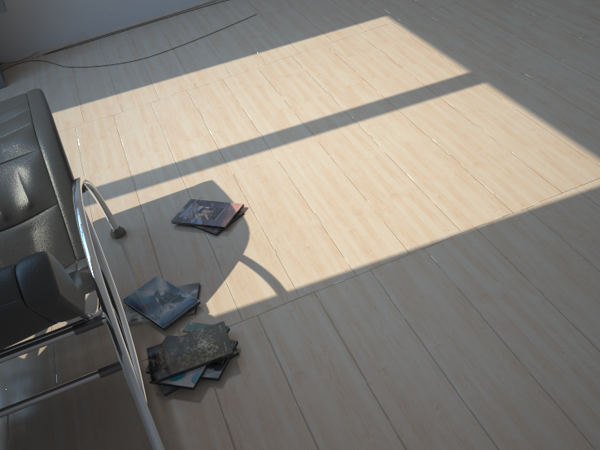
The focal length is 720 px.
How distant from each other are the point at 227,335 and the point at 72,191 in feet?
2.53

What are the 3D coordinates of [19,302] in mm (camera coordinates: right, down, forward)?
(-660, 184, 1746)

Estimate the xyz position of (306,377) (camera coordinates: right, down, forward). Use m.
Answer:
(0.02, 0.55, 2.58)

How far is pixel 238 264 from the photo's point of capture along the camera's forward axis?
321 cm

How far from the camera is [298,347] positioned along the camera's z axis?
2713mm

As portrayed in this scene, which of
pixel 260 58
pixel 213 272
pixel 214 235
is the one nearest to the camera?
pixel 213 272

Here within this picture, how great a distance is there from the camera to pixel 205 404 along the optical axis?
2589 mm

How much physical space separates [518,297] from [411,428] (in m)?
0.71

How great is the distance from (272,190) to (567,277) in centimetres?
154

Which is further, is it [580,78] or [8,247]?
[580,78]

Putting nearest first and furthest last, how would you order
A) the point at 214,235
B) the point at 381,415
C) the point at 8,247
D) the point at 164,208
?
the point at 381,415, the point at 8,247, the point at 214,235, the point at 164,208

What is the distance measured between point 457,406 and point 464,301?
504 millimetres

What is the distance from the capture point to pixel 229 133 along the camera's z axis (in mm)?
4241

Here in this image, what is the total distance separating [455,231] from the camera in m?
3.07

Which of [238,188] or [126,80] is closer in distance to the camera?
[238,188]

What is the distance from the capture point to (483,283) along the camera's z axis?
2771mm

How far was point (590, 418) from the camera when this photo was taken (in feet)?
7.15

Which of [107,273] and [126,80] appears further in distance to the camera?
[126,80]

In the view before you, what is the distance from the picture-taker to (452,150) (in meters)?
3.60

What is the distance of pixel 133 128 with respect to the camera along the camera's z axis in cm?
456

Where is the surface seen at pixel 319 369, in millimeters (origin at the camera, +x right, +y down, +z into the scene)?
(71, 522, 2601)

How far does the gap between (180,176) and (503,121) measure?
68.6 inches

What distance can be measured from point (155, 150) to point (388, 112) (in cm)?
137
